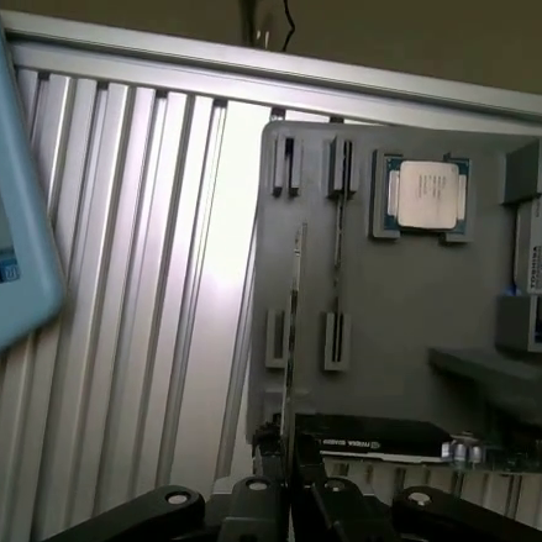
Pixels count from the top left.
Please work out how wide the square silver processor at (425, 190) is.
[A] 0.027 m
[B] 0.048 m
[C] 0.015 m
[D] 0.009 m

[B]

